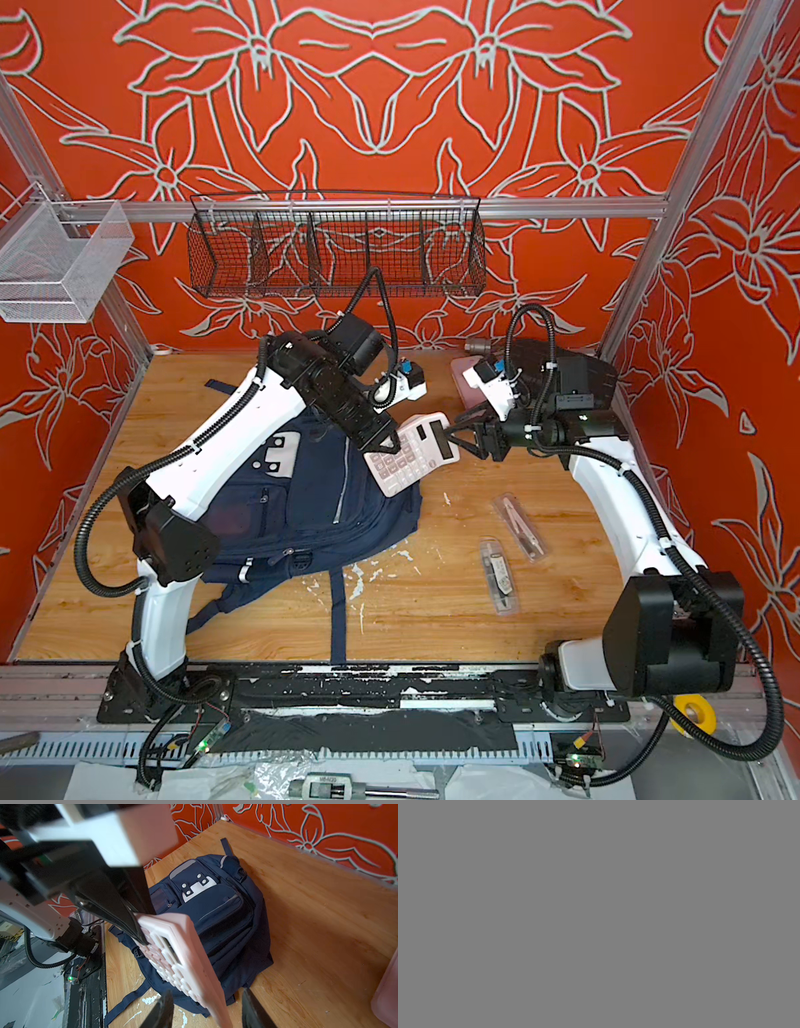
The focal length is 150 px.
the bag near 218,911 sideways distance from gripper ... Right 1.1 inches
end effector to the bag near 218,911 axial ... 9.2 inches
